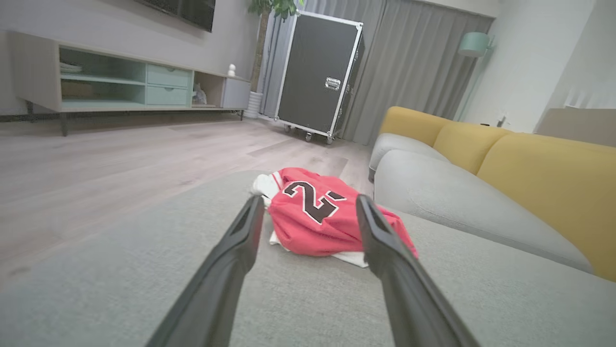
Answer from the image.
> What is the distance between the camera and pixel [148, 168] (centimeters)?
About 117.7 cm.
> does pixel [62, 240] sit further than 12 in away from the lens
Yes.
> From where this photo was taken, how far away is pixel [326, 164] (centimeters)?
About 209.0 cm.
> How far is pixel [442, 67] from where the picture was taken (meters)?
About 3.166 m.
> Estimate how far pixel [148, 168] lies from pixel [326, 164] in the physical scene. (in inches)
About 52.4 in.
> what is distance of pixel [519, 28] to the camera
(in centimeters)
About 220.8 cm.
